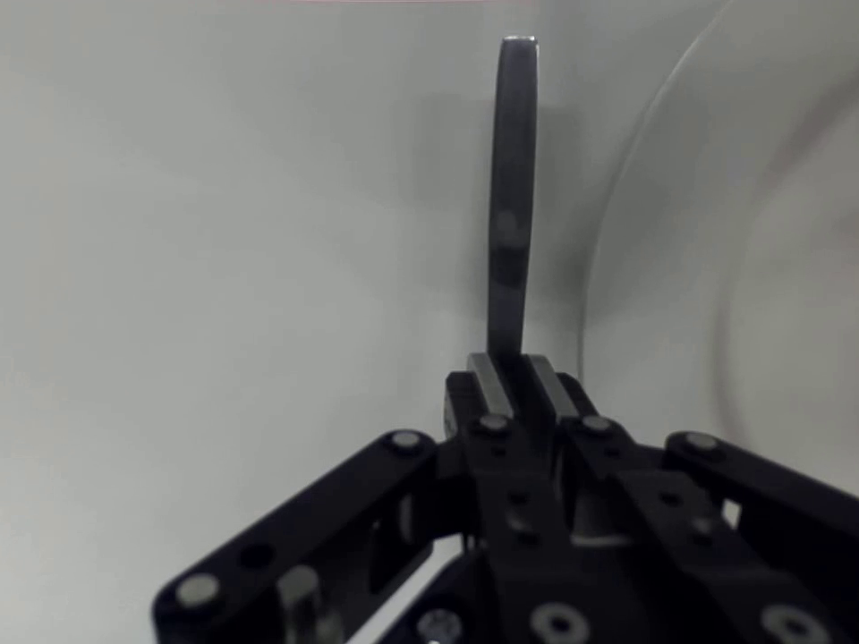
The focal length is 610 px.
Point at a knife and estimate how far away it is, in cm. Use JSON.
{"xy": [513, 180], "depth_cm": 16.3}
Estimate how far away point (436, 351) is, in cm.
19.5
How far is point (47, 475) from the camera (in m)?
0.213
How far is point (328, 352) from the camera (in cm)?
19.8
